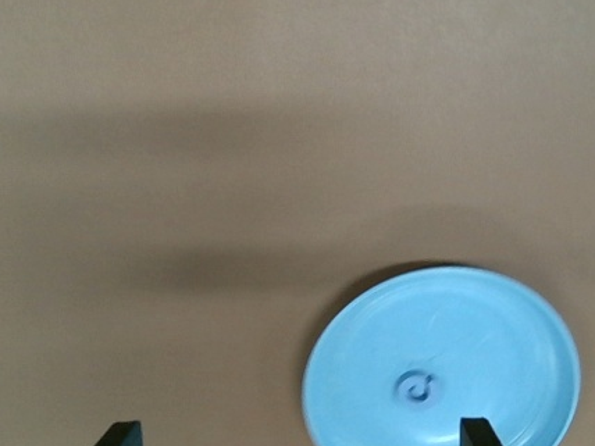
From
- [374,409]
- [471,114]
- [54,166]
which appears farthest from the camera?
[374,409]

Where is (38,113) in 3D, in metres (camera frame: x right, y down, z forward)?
(-0.170, -0.072, 0.367)

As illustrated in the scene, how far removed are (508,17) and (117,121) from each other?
260mm

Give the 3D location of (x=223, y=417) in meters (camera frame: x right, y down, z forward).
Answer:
(-0.058, 0.152, 0.420)

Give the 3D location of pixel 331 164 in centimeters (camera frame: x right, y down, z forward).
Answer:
(2.3, -3.9, 36.2)

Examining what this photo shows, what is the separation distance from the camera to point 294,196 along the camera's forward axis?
37.0 centimetres

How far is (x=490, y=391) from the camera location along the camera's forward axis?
39.3 centimetres

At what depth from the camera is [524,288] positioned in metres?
0.35

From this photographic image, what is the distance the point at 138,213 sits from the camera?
14.99 inches

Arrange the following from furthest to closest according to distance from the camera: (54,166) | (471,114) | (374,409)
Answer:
(374,409)
(54,166)
(471,114)

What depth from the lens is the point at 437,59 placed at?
13.34 inches

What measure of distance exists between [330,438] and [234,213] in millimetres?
183

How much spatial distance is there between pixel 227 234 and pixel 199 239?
20 mm

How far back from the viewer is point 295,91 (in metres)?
0.35

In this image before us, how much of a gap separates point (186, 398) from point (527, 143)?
311mm

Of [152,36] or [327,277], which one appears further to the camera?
[327,277]

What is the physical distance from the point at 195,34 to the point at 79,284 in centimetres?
19.5

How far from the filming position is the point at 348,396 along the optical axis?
0.40 meters

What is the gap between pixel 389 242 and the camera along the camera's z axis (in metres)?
0.37

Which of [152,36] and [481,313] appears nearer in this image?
[152,36]

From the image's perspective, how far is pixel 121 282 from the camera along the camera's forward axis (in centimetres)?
39.5

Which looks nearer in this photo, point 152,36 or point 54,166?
point 152,36

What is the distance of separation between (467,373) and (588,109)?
8.04 inches
